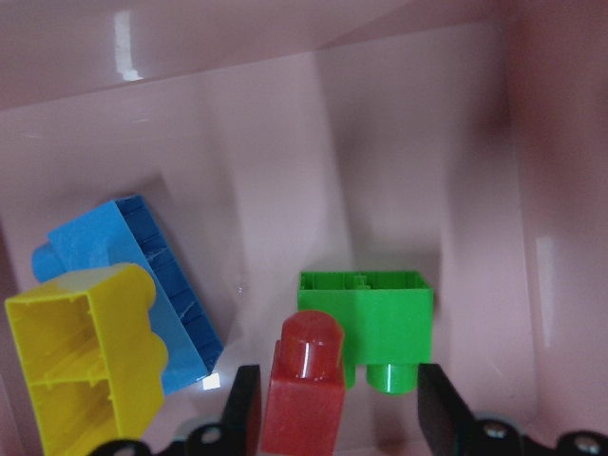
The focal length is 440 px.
Compared with the jaws, is the green block @ [383, 309] on the left or the right? Answer in JSON.
=> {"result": "right"}
To center the gripper on the red block @ [305, 401], go left or right? Answer in JSON.
=> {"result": "left"}
Give the along-axis distance from the fingertip plane to the red block @ [305, 401]. In cm, please. Round it. Answer in JSON.
=> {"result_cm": 2}
How far away does the green block @ [383, 309] sit from the point where this was shot in cm? Round it. Answer in JSON.
=> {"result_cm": 22}
Up or down, going by the wrist camera, to point the end effector at the green block @ [383, 309]? Answer in JSON.
=> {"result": "up"}
